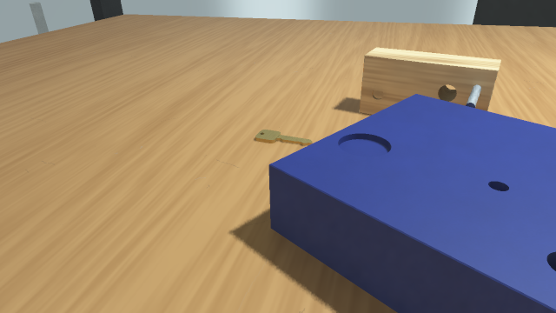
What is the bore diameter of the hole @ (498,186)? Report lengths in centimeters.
1 cm
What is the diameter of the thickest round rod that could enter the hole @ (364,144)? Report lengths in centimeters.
3 cm
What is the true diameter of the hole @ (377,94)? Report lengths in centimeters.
1 cm
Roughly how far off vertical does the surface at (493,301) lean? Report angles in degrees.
0°
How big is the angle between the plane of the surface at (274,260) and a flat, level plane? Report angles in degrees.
0°
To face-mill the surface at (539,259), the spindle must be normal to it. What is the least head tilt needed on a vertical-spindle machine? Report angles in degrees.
0°
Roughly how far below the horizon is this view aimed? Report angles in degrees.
28°
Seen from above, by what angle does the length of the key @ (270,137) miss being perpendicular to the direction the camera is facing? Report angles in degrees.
22°
